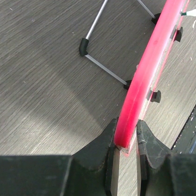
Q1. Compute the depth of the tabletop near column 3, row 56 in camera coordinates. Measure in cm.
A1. 24.7 cm

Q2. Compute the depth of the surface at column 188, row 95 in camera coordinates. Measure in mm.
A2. 452 mm

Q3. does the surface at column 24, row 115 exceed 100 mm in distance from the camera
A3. Yes

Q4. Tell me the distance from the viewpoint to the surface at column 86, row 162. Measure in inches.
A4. 2.9 in

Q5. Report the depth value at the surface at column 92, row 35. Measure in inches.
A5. 12.1 in

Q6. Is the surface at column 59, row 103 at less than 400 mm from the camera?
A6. Yes

